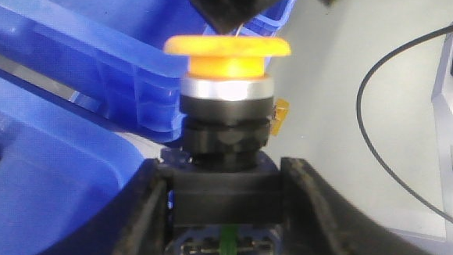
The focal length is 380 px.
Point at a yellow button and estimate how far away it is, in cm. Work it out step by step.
Pixel: (219, 56)
Edge pixels: (226, 78), (227, 36)
Size in pixels = sqrt((227 - 226)**2 + (78 - 36)**2) = 42 px
True size ~ 1.2 cm
Distance from the camera = focal length * true size / size in pixels = 380 * 1.2 / 42 = 10.9 cm
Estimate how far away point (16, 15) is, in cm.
22.5
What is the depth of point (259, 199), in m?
0.11
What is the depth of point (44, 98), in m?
0.20
